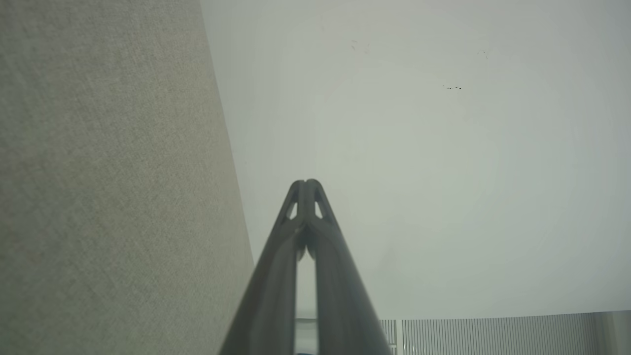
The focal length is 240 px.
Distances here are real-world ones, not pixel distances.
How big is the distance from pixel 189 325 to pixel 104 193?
18.5cm

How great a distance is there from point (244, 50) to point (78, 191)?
49.3 cm

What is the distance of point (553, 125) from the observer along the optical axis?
1.786 feet

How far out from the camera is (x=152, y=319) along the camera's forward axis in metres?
0.202

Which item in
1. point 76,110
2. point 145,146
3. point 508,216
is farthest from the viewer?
point 508,216

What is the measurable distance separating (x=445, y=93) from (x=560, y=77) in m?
0.250

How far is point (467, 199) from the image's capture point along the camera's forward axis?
0.658 m

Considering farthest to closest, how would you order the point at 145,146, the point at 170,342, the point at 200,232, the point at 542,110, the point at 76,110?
the point at 542,110 → the point at 200,232 → the point at 170,342 → the point at 145,146 → the point at 76,110

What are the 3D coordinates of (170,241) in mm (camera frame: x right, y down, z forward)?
(-135, 67, 224)

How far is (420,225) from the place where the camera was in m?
0.713

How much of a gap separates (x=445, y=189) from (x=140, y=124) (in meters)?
0.681

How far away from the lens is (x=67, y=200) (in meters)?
0.132

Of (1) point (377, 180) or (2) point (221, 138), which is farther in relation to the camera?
(1) point (377, 180)

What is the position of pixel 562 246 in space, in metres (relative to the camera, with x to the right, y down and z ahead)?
(0.777, 0.239, 0.713)

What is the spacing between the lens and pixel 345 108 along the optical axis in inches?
22.51

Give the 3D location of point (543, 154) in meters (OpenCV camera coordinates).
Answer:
(0.572, -0.040, 0.578)

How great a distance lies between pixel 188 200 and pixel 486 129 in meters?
0.641

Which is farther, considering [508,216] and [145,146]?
[508,216]

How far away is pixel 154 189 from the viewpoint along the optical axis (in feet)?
0.662

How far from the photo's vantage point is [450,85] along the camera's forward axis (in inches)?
20.78

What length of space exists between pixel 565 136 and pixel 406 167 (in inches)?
14.93

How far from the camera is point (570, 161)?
58.0 centimetres
